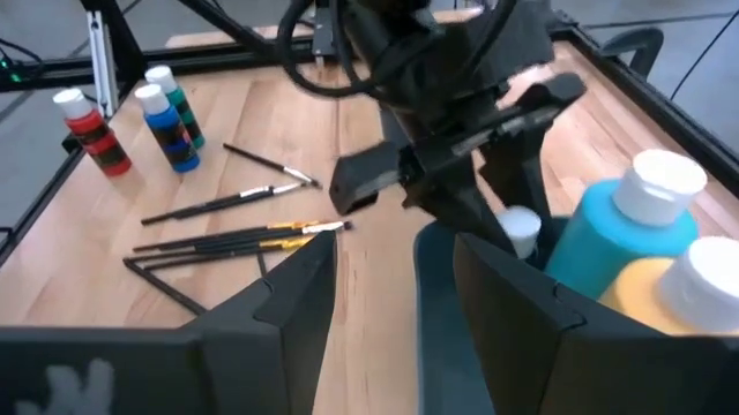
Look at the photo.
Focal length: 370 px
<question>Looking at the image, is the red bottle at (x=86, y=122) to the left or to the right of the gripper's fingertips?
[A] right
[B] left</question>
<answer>B</answer>
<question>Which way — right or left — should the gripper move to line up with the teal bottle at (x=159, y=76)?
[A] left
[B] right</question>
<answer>A</answer>
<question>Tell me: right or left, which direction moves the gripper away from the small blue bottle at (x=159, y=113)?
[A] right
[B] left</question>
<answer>A</answer>
